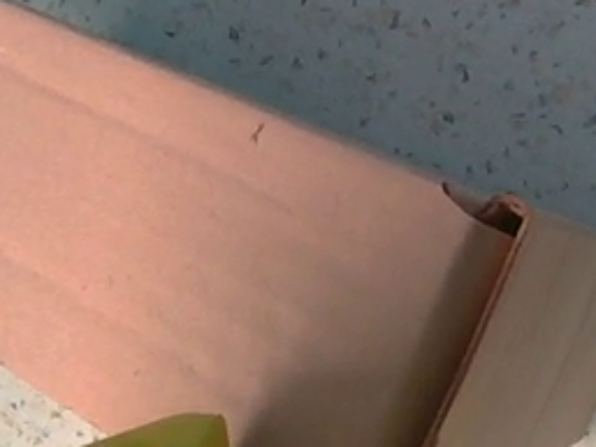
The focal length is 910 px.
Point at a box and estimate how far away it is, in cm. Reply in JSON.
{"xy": [158, 246], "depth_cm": 10.4}
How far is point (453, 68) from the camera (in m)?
0.206
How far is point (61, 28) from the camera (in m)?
0.117
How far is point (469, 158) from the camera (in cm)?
20.0
